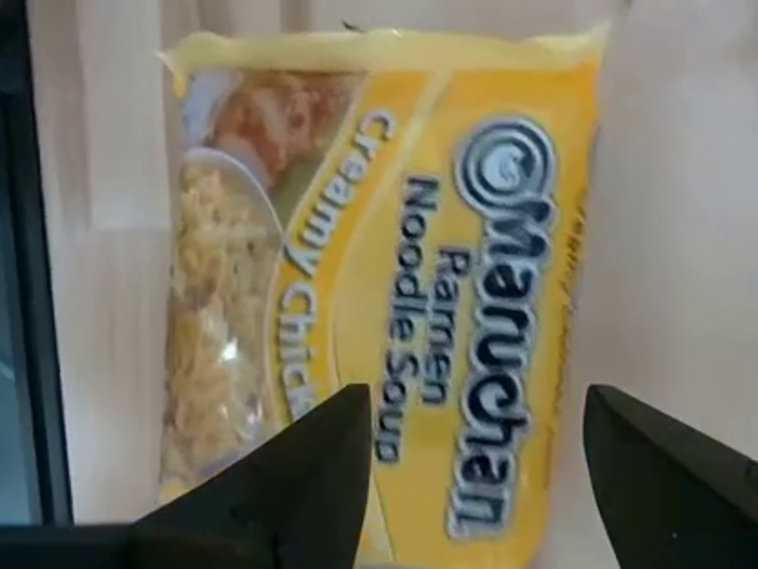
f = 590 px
Tell me whether the jaws would still fall short of the yellow Creamy Chicken packet at 379,242 once pushed 6 cm along their axis. (yes/no)
Answer:
No
Which horizontal and vertical shift centers the end effector on the yellow Creamy Chicken packet at 379,242? A rough figure will do.
Answer:
Left 2 cm and up 2 cm
